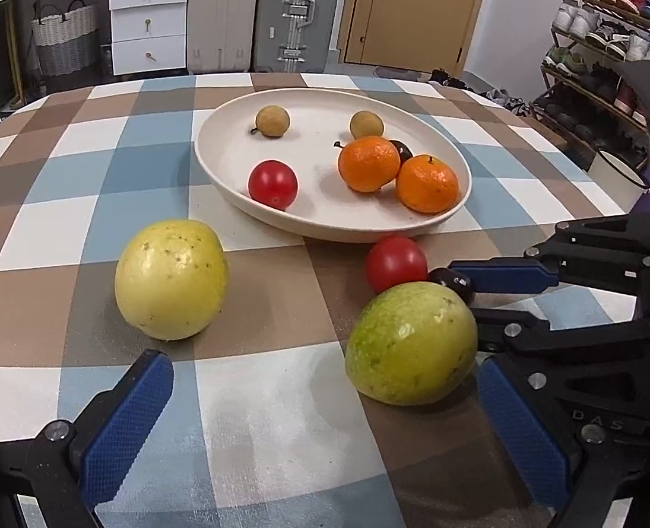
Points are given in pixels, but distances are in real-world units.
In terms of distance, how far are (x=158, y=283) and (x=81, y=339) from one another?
0.07 meters

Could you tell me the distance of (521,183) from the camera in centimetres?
36.3

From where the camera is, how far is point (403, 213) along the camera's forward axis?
27.9 centimetres

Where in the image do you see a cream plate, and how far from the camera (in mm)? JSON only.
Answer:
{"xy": [228, 160], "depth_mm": 287}

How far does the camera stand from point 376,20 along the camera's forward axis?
2.07 m

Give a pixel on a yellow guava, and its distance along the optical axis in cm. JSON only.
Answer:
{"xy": [171, 279], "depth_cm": 14.5}

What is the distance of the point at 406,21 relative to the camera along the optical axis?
2.10 metres

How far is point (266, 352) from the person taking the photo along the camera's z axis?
185mm

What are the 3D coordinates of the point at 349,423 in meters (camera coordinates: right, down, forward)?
(0.012, 0.077, 0.164)

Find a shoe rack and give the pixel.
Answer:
(614,35)

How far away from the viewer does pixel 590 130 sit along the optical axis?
4.596ft

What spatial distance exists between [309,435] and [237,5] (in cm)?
179.2

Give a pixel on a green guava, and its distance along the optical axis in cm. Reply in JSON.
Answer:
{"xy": [411, 343], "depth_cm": 13.3}

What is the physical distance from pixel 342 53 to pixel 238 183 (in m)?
2.37

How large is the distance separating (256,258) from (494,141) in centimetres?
37.5

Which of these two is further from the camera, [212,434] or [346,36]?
[346,36]

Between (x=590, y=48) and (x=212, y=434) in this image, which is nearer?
(x=212, y=434)

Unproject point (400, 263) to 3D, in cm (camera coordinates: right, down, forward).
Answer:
(4.1, 0.0, 19.3)

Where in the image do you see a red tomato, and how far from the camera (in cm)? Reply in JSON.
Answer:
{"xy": [395, 264], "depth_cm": 19.3}

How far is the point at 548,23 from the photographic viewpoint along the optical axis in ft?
5.26

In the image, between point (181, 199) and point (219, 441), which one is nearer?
point (219, 441)

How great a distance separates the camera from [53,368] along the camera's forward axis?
150mm

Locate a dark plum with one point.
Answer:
(453,282)
